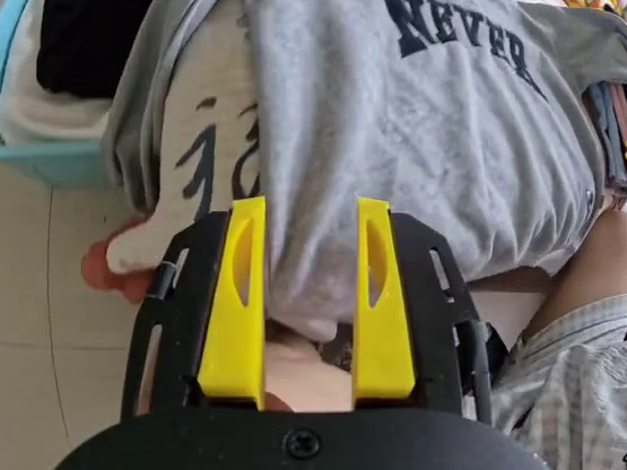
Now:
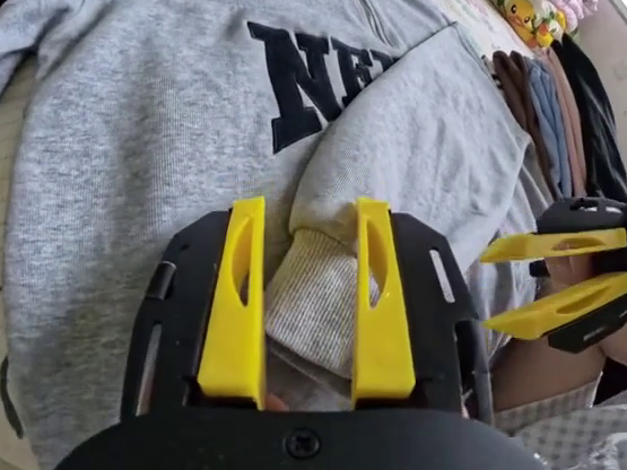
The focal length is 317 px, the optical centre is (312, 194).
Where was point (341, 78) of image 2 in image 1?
[433, 22]
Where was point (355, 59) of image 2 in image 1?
[441, 10]
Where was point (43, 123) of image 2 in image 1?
[266, 20]
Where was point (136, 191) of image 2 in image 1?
[332, 61]
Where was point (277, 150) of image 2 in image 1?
[404, 58]
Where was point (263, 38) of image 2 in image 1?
out of view
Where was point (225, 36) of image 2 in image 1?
out of view
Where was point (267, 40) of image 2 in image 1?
out of view
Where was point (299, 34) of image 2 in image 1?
out of view
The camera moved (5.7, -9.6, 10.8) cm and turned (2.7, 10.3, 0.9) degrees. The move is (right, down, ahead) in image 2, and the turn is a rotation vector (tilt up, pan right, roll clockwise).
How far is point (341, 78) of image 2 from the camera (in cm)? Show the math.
In image 1: (433, 22)
Lens distortion: too large to triangulate
Estimated depth ≈ 26.9 cm
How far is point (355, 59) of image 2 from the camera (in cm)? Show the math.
In image 1: (441, 10)
Lens distortion: too large to triangulate
Estimated depth ≈ 28.9 cm
